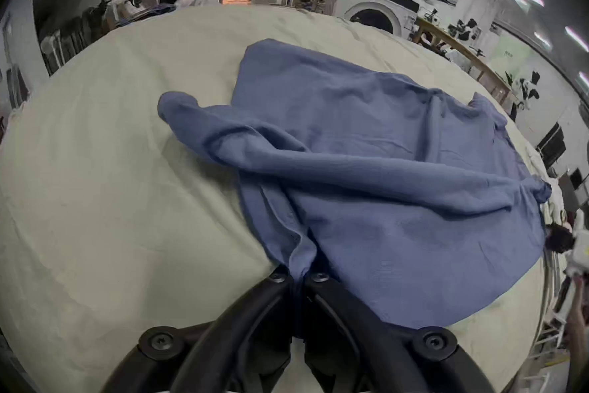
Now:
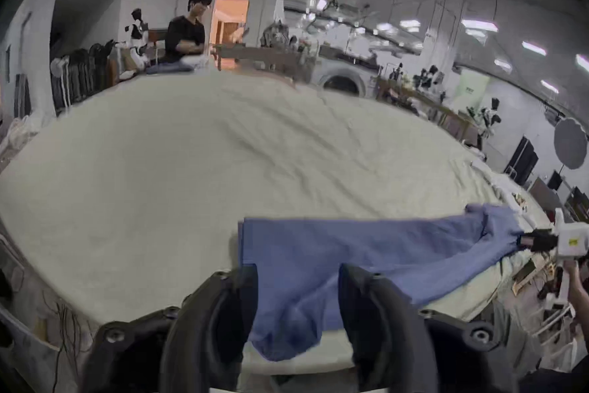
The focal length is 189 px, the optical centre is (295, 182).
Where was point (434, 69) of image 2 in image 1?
[472, 23]
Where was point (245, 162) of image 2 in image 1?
[152, 202]
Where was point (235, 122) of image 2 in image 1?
[178, 77]
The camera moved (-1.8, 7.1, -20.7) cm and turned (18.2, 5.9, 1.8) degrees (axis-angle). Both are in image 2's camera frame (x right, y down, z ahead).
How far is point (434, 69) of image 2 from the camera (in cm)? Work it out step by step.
In image 1: (472, 23)
Lens distortion: too large to triangulate
Estimated depth ≈ 312.0 cm
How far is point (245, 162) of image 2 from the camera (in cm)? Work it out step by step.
In image 1: (152, 202)
Lens distortion: too large to triangulate
Estimated depth ≈ 28.1 cm
